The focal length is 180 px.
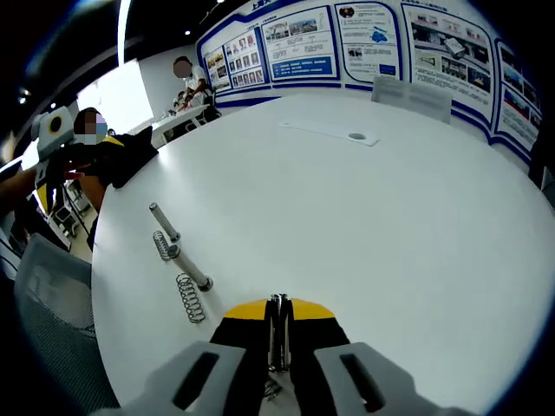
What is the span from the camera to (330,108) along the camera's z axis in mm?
590

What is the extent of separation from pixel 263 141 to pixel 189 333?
0.392 meters

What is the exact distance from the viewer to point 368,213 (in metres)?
0.194

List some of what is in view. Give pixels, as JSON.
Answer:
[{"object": "chair", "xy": [52, 294]}]

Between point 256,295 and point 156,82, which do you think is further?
point 156,82

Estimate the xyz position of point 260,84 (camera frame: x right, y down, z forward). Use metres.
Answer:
(-0.335, -2.179, 2.486)

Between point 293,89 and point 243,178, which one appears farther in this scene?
point 293,89

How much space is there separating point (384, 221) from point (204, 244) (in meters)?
0.207

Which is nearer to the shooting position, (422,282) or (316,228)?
(422,282)

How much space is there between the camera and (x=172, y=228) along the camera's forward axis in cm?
20.2

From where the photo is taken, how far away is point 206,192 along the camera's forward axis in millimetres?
279

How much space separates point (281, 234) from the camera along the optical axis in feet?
0.632

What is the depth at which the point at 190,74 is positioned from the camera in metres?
1.710

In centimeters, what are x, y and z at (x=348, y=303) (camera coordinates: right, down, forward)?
(5.4, 7.1, 12.8)

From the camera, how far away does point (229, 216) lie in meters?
0.227

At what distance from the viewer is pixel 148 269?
7.08 inches

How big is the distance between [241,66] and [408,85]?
3.067 meters

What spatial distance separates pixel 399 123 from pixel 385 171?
1.159ft
